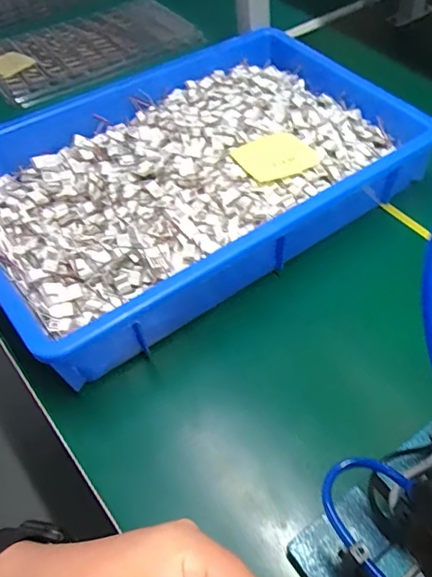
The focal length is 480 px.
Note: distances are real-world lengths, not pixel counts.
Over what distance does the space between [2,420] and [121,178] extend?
179.8 cm

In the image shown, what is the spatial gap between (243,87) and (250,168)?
158 millimetres

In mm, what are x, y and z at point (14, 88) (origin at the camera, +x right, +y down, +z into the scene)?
(-258, -260, 715)

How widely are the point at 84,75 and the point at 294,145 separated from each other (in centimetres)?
35.5

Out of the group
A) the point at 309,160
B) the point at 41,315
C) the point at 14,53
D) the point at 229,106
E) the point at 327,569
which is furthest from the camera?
the point at 14,53

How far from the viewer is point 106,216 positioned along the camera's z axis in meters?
0.51

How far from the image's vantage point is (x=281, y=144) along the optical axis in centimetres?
51.2

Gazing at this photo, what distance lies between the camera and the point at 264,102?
1.875ft

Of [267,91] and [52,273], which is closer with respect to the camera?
[52,273]

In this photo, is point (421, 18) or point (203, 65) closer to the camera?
point (203, 65)

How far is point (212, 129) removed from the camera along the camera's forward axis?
21.32 inches

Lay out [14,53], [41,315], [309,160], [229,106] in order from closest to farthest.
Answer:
1. [41,315]
2. [309,160]
3. [229,106]
4. [14,53]

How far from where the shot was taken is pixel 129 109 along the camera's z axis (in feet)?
1.89

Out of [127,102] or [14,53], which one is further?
[14,53]

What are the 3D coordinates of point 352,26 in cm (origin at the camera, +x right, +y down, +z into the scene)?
(23.7, -43.5, 82.1)

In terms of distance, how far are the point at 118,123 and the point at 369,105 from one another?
0.28 metres

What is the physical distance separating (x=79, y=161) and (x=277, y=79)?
25.2cm

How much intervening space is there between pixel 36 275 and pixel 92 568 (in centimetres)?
26.7

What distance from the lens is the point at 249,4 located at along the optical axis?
2.066 ft

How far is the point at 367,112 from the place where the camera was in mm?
553

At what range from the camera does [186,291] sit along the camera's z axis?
39.4 cm

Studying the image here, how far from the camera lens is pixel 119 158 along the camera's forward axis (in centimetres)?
55.0

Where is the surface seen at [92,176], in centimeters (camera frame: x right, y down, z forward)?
(-12.4, -11.4, 54.6)
